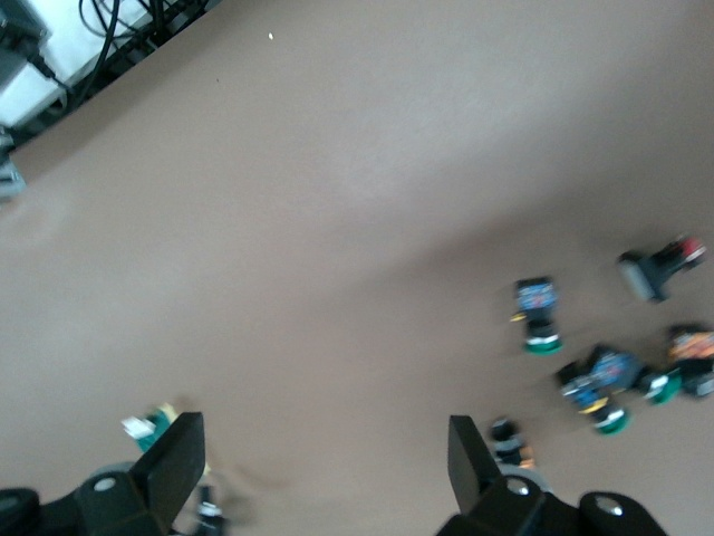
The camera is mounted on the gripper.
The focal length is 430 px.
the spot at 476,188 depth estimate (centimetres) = 45
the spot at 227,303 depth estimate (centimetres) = 56
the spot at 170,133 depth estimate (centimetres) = 51
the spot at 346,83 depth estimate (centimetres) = 45
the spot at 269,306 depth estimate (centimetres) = 55
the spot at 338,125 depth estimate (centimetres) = 47
